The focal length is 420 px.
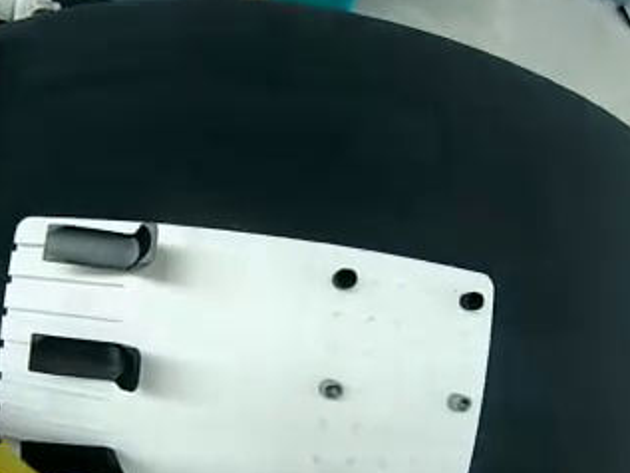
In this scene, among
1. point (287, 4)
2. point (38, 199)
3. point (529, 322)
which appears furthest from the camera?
point (287, 4)

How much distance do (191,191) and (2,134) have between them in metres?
0.155

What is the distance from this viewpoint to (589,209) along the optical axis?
0.293 meters

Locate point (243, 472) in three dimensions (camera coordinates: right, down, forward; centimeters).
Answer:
(-3.7, 12.8, 20.0)

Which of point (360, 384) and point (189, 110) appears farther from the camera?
point (189, 110)

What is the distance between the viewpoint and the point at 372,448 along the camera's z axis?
0.701 feet

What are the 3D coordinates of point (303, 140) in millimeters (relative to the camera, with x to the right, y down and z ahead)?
(-6, -62, 262)

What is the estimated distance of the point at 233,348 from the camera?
0.215 meters

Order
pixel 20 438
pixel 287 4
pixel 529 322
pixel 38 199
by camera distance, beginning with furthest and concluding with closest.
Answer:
pixel 287 4 > pixel 529 322 > pixel 38 199 > pixel 20 438

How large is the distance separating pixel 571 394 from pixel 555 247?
0.106 m

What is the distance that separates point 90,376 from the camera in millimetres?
181

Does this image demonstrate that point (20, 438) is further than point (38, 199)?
No

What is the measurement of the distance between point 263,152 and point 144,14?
0.156m

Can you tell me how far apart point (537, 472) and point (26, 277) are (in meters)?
0.365

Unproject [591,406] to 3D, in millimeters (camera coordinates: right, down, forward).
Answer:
(220, 110, 255)

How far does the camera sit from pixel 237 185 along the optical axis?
0.814 feet

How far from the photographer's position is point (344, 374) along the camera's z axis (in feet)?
0.726

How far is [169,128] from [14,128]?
118mm

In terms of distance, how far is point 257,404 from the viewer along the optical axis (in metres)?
0.210

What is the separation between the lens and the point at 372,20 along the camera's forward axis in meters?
0.300

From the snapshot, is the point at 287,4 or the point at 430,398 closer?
the point at 430,398

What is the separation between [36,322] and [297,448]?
0.169 metres

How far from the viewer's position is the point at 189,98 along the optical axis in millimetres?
259
